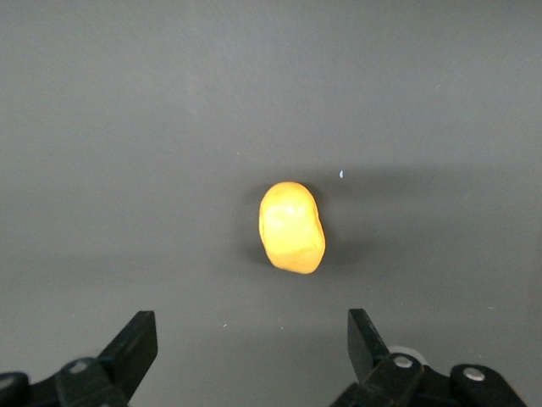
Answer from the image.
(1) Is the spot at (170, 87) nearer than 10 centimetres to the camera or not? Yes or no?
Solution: No.
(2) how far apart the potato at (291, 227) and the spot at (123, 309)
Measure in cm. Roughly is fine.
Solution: 23
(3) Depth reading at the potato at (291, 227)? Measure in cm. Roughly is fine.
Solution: 29
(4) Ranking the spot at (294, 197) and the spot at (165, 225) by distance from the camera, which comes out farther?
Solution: spot at (165, 225)
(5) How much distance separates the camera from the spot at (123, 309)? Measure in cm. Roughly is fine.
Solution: 37
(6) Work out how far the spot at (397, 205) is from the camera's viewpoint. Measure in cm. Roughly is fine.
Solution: 34
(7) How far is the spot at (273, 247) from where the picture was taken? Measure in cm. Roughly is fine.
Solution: 30
